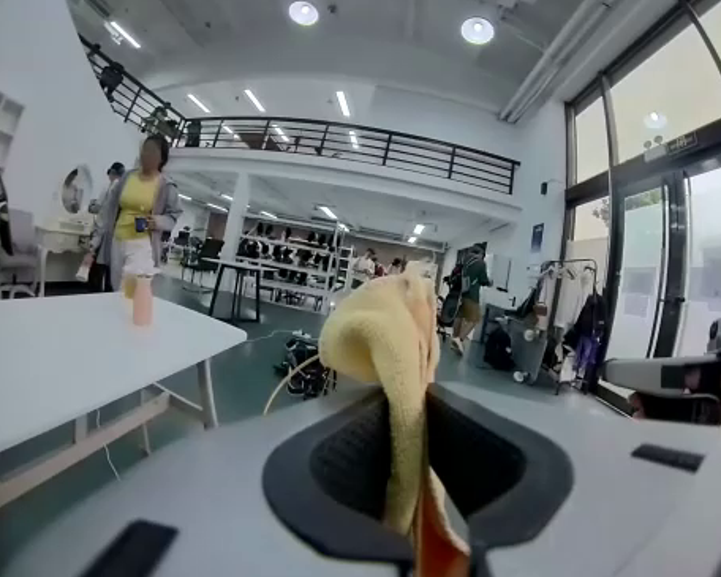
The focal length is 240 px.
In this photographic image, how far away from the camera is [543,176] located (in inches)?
114.08

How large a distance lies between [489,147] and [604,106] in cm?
231.3

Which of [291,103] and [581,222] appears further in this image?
[291,103]

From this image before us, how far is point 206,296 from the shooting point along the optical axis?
12.169 feet

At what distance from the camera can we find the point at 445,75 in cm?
350.1

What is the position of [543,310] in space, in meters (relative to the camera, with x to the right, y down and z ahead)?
(2.436, 0.343, 2.638)

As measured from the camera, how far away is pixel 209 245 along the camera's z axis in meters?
3.781

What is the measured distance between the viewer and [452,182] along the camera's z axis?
355.3 centimetres

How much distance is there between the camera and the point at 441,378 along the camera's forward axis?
2.248 m

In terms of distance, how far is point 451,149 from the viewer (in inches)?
152.17

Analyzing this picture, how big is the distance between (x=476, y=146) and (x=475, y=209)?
1451 millimetres

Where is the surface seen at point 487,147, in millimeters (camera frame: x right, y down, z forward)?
(2403, -2791, 3779)

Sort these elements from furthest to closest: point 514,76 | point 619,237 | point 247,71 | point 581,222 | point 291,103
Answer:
point 291,103 → point 247,71 → point 514,76 → point 581,222 → point 619,237

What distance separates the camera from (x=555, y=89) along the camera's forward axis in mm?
2322

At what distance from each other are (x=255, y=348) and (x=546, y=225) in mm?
4006

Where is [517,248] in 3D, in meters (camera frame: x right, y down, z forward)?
(2.718, -0.677, 3.543)

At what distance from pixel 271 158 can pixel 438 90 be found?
3468 mm

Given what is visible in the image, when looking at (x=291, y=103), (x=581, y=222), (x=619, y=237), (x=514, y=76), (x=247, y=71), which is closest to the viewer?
(x=619, y=237)

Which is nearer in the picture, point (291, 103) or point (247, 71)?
point (247, 71)

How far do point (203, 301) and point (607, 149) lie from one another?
5924 mm

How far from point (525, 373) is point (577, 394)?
637 millimetres

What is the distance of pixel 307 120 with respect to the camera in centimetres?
386.2

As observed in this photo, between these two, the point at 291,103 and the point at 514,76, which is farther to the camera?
the point at 291,103
